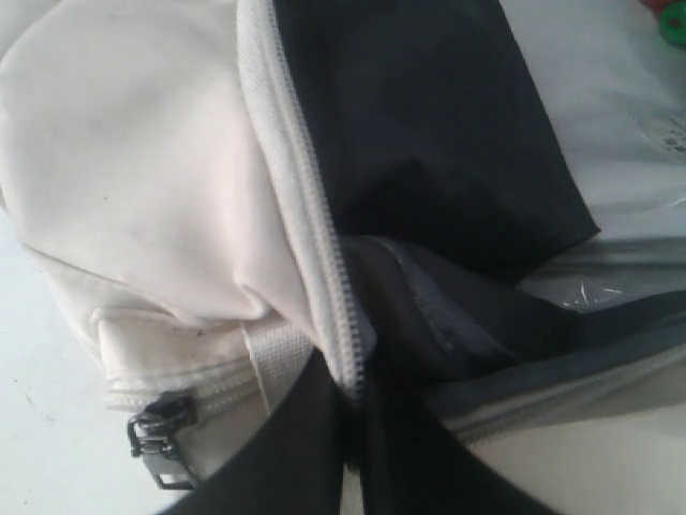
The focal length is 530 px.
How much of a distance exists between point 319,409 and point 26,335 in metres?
0.22

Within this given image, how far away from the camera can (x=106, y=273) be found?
0.11 meters

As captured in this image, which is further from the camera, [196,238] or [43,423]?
[43,423]

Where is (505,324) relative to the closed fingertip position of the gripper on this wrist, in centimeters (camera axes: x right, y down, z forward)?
(4.5, -0.6, 3.2)

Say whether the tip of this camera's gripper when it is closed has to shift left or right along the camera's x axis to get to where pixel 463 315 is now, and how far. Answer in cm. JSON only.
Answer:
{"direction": "right", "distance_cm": 3.2}

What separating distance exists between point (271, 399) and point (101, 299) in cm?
4.2

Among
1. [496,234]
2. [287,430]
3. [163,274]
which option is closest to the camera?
[287,430]

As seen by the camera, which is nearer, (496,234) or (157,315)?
(157,315)

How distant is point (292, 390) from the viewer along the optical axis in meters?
0.09

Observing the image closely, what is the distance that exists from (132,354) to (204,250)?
2.5cm

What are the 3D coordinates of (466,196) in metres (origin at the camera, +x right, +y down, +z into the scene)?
(0.045, -0.013, 0.188)

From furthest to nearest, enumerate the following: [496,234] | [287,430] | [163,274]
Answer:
[496,234] > [163,274] > [287,430]

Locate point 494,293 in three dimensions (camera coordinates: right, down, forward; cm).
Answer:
(4.5, 1.8, 15.5)

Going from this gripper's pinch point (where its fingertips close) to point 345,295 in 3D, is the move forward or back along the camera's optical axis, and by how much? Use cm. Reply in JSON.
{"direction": "back", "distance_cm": 2.8}

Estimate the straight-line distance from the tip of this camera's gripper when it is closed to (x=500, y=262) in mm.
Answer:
95

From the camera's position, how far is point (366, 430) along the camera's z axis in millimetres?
82

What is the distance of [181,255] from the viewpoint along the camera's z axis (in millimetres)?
110

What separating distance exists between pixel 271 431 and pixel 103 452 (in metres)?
0.19

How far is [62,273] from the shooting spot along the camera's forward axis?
0.375ft

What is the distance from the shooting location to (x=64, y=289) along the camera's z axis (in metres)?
0.11

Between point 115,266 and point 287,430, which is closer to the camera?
point 287,430

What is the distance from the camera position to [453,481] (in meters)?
0.07

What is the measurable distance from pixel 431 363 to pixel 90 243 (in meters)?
0.08

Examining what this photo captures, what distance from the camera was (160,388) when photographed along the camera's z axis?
0.10 metres

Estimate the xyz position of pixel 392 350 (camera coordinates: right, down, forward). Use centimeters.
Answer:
(1.3, 2.9, 12.9)

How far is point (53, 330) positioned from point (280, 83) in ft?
0.69

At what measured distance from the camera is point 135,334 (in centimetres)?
10.9
